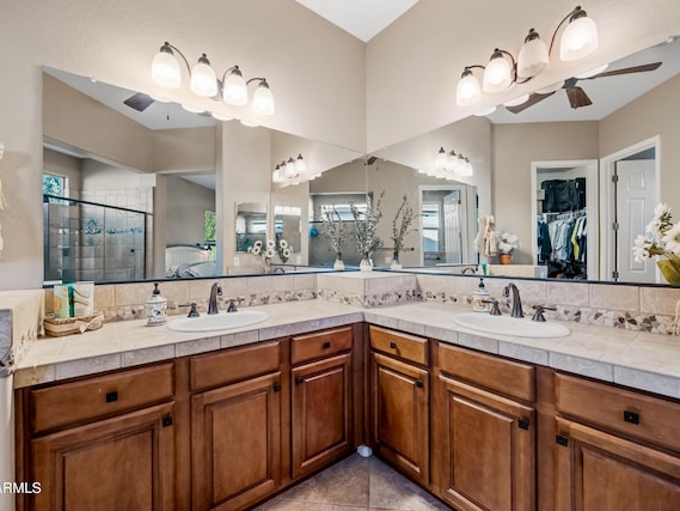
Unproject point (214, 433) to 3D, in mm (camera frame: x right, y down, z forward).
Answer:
(-529, 750, 1381)

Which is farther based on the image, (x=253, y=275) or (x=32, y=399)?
(x=253, y=275)

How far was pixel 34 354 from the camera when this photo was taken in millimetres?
1128

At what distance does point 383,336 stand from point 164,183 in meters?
1.48

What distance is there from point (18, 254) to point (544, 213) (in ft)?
8.26

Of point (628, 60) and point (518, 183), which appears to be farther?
point (518, 183)

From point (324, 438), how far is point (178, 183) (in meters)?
1.64

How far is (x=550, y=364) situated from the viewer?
1153mm

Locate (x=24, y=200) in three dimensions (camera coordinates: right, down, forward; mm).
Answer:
(-1386, -241, 1435)

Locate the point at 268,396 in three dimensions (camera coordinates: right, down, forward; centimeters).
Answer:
(-34, 66, 154)

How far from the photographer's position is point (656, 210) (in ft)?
4.45

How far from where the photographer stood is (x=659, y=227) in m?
1.30

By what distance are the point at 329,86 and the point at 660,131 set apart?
2024 mm

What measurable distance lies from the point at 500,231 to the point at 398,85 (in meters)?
1.40

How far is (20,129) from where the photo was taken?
143 centimetres

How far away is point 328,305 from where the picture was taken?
211cm

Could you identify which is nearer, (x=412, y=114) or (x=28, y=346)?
(x=28, y=346)

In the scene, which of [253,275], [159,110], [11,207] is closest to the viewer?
[11,207]

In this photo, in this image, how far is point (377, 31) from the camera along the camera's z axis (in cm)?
268

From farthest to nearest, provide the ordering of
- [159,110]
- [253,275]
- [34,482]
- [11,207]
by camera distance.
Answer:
[253,275] → [159,110] → [11,207] → [34,482]

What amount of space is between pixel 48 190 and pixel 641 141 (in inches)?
104

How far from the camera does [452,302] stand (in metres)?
2.09

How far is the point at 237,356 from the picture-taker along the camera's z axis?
4.71ft
